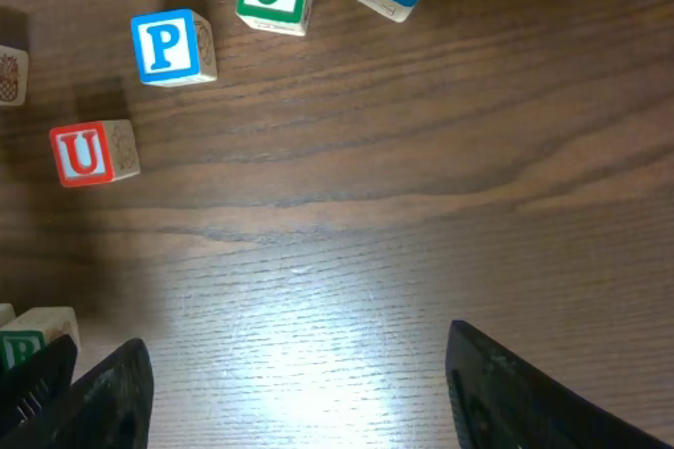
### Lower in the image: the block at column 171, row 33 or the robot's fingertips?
The robot's fingertips

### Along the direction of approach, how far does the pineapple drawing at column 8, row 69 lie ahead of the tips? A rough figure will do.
About 16 cm

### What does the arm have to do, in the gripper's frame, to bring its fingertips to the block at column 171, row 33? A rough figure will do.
Left 5 cm, up 6 cm, forward 14 cm

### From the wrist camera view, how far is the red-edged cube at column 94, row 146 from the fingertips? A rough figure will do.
About 16 cm

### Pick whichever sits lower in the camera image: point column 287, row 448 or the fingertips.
Point column 287, row 448

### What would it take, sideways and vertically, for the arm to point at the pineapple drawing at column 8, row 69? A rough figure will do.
Left 15 cm, up 4 cm

